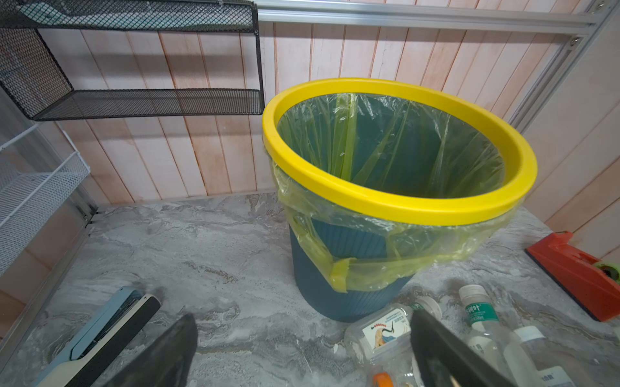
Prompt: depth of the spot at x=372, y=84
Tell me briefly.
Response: The camera is 13.3 inches from the spot at x=372, y=84.

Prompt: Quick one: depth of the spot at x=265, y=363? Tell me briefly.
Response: I'd say 13.1 inches.

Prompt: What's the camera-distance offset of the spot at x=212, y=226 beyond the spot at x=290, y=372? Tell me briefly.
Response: The spot at x=212, y=226 sits 7.2 inches further back.

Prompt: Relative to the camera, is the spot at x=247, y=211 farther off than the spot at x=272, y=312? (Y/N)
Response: Y

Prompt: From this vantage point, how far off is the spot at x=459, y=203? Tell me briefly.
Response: Looks like 5.9 inches.

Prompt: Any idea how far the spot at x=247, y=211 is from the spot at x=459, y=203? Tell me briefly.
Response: I get 18.6 inches.

